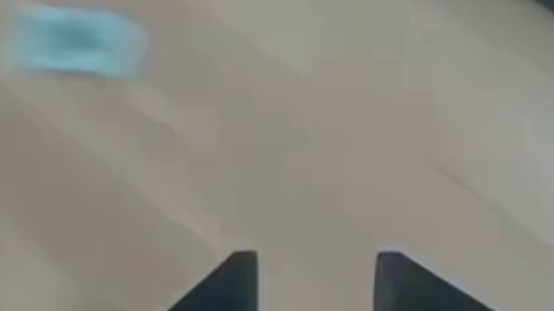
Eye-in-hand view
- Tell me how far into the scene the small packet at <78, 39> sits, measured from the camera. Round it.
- 12 inches
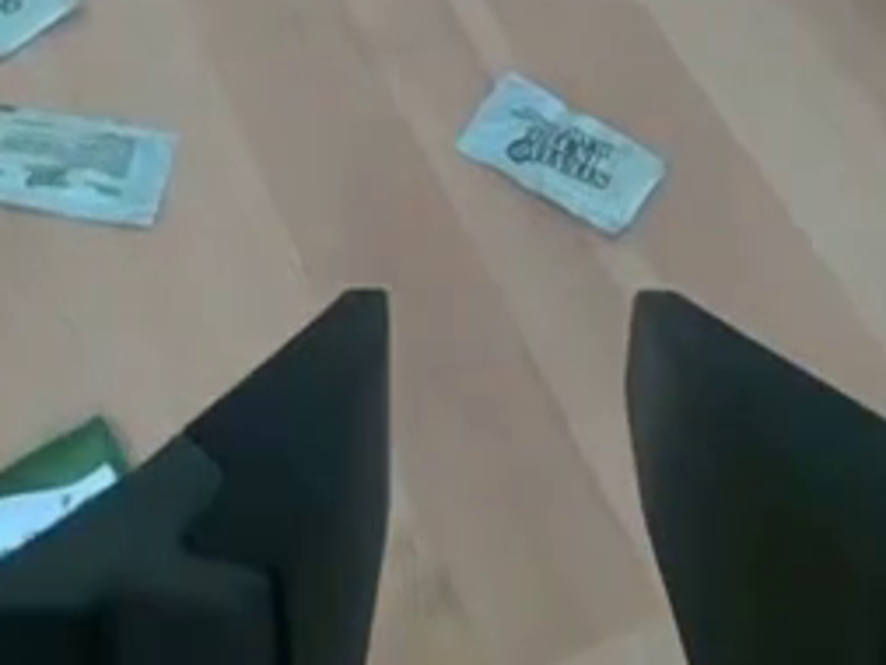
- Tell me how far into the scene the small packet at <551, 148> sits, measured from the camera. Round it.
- 14 inches
